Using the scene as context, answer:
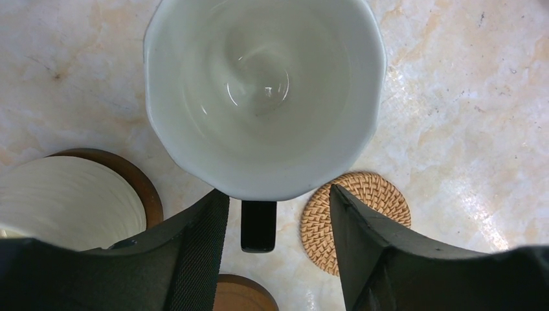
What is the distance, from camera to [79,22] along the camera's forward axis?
0.189 m

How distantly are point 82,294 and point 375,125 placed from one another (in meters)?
0.094

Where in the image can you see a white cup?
(262,97)

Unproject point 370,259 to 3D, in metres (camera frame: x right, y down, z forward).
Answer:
(0.028, 0.032, 0.084)

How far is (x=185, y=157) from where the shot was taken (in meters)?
0.097

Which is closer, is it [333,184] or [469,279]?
[469,279]

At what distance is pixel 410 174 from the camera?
0.790 ft

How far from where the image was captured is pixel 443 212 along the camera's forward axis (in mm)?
253

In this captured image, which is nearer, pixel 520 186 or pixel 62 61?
pixel 62 61

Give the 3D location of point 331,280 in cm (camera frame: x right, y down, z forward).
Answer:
(4.9, 11.7, 26.0)

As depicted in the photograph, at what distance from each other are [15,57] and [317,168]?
0.741 ft

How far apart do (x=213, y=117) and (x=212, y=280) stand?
0.067 meters

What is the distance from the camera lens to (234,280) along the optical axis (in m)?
0.244

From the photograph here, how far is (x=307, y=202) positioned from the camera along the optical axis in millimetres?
238

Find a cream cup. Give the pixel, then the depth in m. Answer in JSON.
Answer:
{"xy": [65, 201], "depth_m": 0.154}

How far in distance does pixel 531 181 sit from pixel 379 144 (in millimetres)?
155

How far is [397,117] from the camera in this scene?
22.7cm

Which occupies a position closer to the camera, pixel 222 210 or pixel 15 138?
pixel 222 210

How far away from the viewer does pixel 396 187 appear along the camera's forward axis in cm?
24.3
